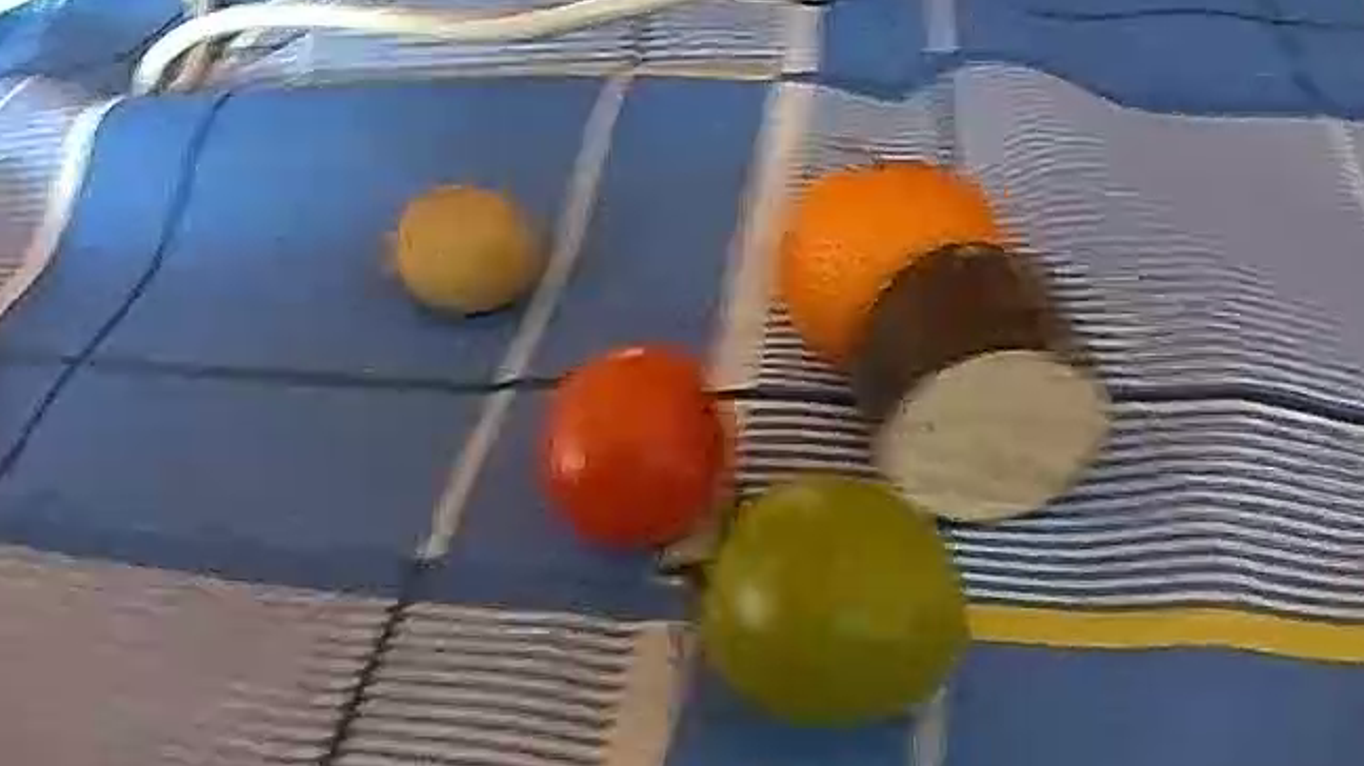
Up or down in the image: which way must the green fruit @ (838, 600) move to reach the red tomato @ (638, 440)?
up
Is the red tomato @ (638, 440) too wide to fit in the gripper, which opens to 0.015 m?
yes
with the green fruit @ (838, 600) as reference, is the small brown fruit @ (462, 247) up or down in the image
up
